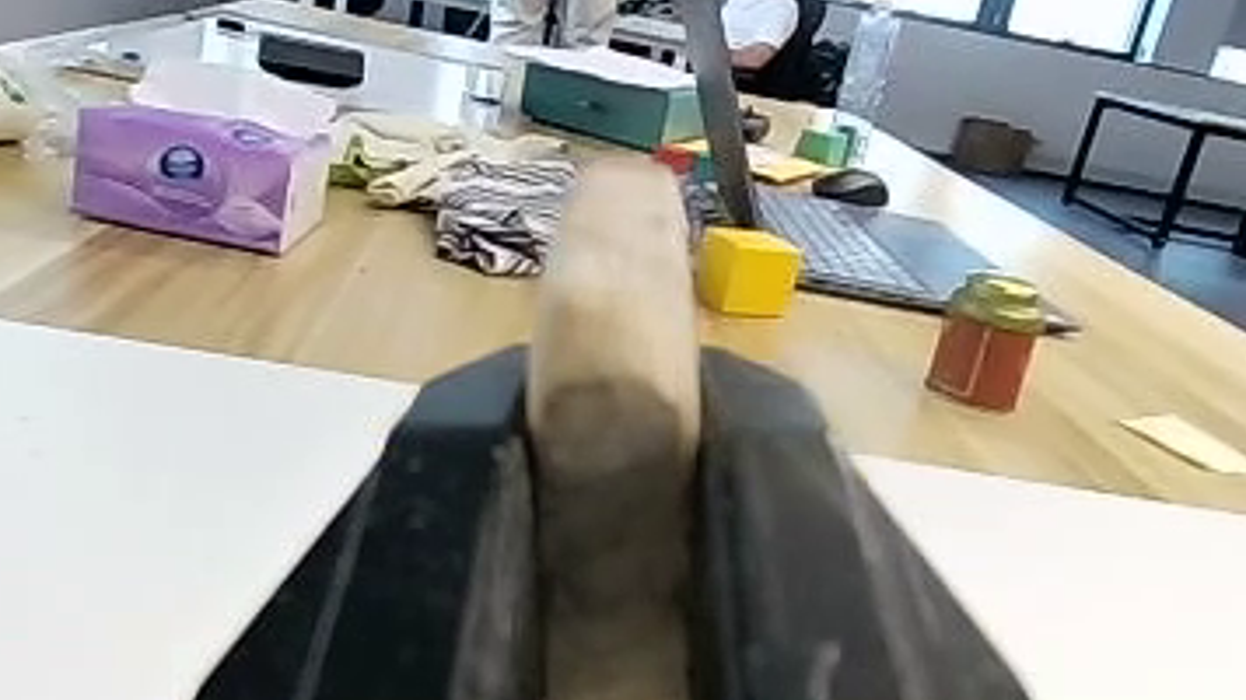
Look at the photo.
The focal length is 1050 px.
Q1. For my lab report, what is the width of the purple tissue box at pixel 166,173? Use centimeters. No need to be exact. Format: JSON
A1. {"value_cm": 7}

Q2. Estimate how far from the lens the purple tissue box at pixel 166,173 is. Use centimeters. No need to be exact. Format: JSON
A2. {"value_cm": 59}

